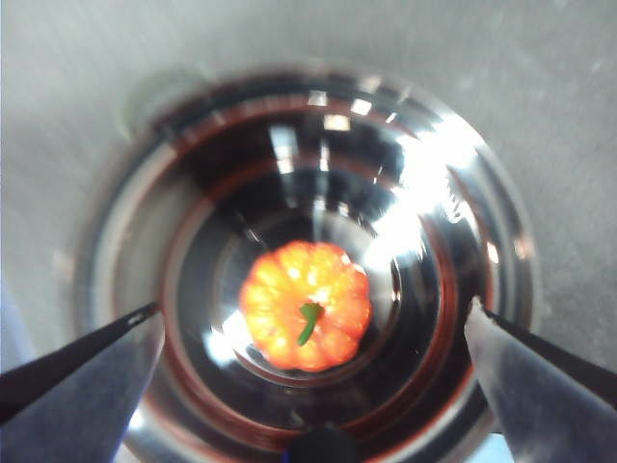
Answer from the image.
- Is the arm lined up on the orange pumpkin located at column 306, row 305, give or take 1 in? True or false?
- false
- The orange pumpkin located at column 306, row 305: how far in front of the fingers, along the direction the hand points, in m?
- The orange pumpkin located at column 306, row 305 is 0.093 m ahead.
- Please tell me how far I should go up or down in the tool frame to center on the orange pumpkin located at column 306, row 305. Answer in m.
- It's 0.053 m down in the gripper's frame.
